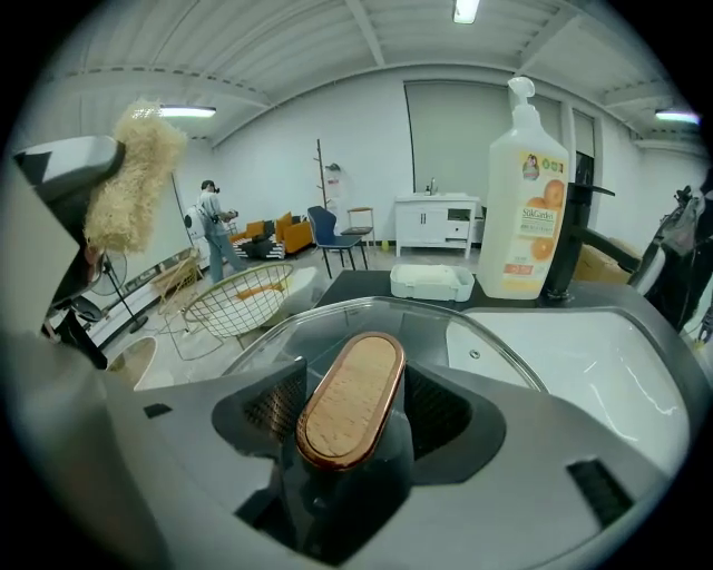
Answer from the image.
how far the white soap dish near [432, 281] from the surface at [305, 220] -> Looks like 3.09 metres.
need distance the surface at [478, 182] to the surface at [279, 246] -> ~3.22 metres
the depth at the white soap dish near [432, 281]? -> Somewhere near 0.23 metres.
